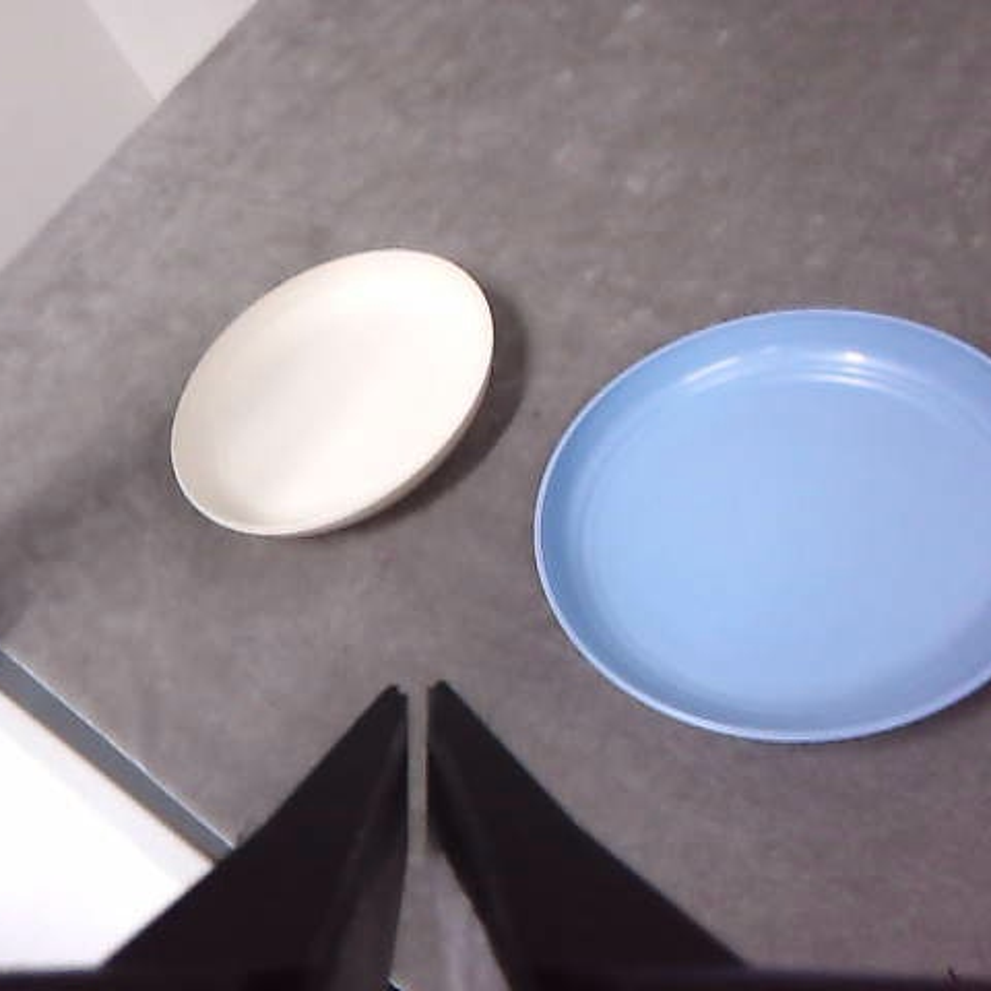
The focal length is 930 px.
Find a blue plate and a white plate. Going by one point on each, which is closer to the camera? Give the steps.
Blue plate: pixel (797, 519), depth ≈ 38.5 cm
White plate: pixel (337, 391), depth ≈ 54.2 cm
Depths: 38.5 < 54.2
Answer: blue plate
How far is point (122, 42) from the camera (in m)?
1.40
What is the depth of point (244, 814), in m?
0.42
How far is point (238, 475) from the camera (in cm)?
53.0
